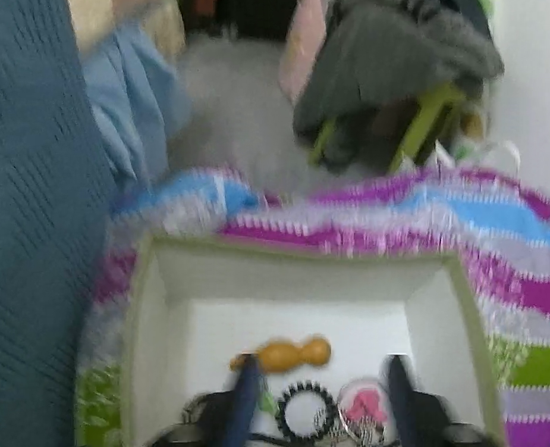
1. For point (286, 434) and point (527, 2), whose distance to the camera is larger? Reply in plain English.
My answer is point (527, 2).
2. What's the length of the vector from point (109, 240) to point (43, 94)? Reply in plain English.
Around 15.6 centimeters, point to point.
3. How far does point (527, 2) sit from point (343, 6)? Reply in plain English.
roughly 50.1 centimeters
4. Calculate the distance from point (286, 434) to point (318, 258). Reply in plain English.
roughly 15.0 centimeters
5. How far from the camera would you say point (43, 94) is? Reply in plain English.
It's roughly 19.5 centimeters from the lens.
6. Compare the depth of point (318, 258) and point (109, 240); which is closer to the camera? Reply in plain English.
Point (318, 258) sits closer.
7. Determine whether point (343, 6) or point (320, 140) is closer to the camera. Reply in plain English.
Going with point (343, 6).
